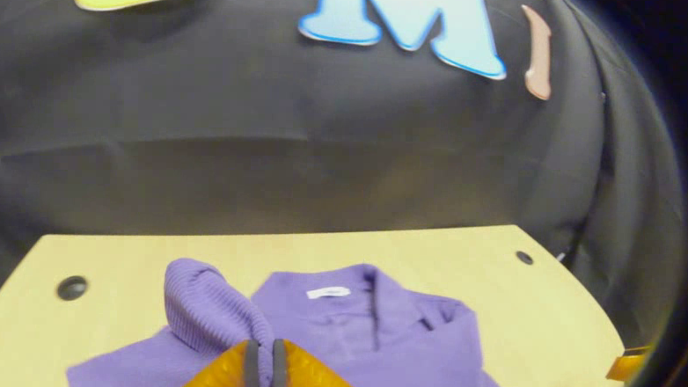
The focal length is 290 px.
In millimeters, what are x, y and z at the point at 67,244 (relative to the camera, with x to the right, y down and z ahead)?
(-494, 91, 318)

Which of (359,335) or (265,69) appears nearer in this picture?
(359,335)

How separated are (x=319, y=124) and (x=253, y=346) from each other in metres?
0.412

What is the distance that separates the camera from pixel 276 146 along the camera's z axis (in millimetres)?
456

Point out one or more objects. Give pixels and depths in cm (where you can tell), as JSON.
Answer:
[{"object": "light wooden table", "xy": [1, 351]}, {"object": "purple collared garment", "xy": [397, 351], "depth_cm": 26.8}]

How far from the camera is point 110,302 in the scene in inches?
9.81

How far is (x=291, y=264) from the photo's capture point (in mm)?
425

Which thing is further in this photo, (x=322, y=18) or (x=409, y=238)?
(x=409, y=238)

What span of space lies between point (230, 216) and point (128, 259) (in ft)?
0.676

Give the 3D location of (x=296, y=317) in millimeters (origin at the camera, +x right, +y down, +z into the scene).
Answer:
(-49, 166, 302)

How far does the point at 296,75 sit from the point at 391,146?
221mm

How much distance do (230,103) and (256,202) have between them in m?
0.205

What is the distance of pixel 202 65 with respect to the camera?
1.225 feet

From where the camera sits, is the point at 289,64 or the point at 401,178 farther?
the point at 401,178

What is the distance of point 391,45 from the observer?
0.437 metres

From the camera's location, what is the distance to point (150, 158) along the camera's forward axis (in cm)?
39.7

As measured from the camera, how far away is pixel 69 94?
0.299 m

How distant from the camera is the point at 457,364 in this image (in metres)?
0.255
